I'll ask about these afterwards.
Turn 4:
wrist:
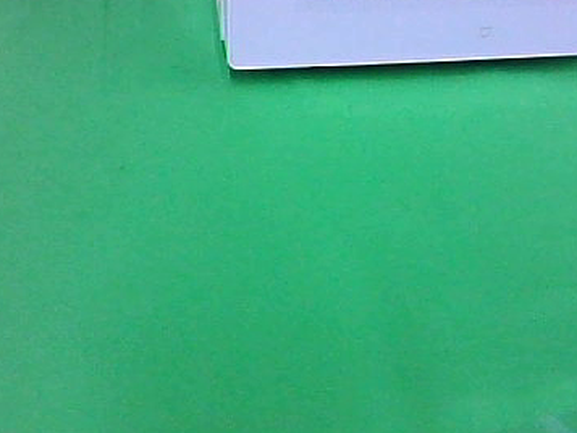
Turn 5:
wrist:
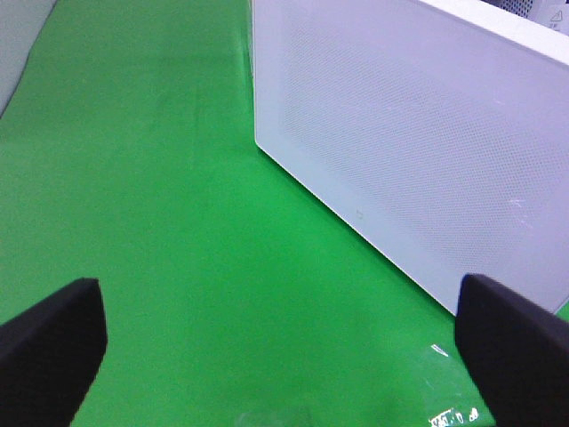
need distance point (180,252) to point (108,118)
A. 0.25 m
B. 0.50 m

A

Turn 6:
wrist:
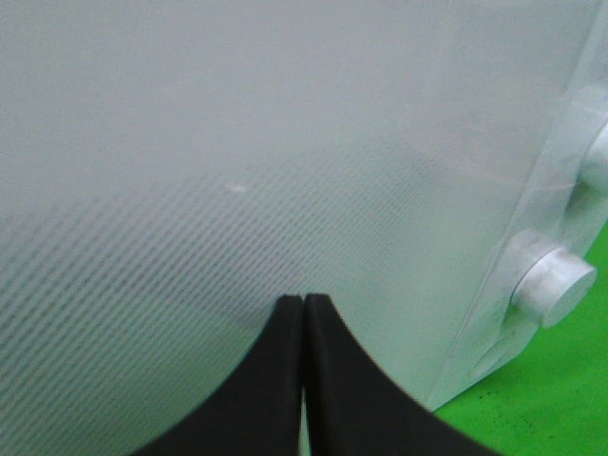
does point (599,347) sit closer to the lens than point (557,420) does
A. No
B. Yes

A

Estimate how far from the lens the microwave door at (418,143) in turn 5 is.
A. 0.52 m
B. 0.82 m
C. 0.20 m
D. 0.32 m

D

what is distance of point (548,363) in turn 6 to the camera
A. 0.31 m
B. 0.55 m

A

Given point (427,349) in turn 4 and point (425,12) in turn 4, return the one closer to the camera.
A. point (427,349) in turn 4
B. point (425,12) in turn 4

A

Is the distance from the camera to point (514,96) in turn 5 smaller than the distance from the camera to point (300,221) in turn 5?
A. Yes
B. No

A

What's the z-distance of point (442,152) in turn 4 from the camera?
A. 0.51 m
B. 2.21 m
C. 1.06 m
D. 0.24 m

A

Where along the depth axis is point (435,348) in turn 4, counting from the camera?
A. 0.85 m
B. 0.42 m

B

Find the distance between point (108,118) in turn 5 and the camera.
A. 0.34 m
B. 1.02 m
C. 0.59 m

C

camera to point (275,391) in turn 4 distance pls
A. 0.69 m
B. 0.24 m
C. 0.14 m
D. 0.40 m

D

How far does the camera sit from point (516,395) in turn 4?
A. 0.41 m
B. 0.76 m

A

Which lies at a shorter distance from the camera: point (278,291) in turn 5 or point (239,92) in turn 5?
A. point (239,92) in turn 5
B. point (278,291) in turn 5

B

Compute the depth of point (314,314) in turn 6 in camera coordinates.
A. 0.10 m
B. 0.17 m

A

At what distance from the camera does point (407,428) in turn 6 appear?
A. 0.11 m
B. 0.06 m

B

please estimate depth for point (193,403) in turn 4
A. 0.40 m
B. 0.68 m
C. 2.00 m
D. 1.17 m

A

